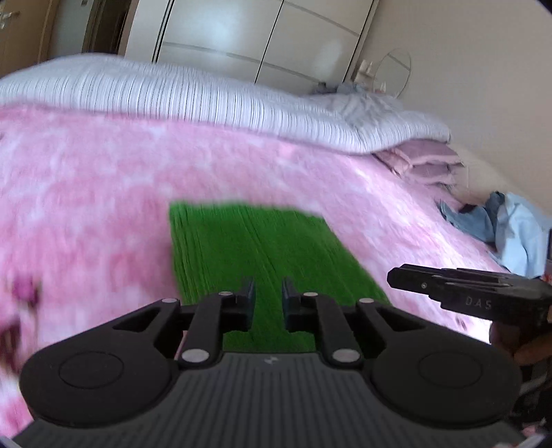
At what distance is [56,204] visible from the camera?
0.258 meters

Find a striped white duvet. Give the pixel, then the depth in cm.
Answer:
(207,103), 66.7 cm

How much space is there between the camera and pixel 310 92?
2106mm

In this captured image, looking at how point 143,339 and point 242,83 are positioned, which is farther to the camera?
point 242,83

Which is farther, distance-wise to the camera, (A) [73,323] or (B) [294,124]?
(B) [294,124]

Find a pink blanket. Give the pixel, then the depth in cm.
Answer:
(86, 193), 30.4 cm

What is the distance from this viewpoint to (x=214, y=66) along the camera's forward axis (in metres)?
1.750

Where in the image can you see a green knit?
(262, 255)

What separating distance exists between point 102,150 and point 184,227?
34.5 centimetres

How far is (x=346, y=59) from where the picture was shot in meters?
1.989

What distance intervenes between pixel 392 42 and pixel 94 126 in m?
2.230

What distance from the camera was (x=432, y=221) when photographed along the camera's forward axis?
662 mm

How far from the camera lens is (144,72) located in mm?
666

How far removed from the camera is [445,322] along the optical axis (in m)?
0.294

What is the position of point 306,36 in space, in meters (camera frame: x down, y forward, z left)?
(-1.579, 1.771, -0.310)

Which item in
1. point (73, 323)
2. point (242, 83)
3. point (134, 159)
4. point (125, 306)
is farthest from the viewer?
point (242, 83)

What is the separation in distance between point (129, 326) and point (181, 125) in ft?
2.205

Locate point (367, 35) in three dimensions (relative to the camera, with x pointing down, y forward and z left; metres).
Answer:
(-1.754, 1.837, -0.922)

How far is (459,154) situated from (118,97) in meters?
1.501

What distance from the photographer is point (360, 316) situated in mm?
84
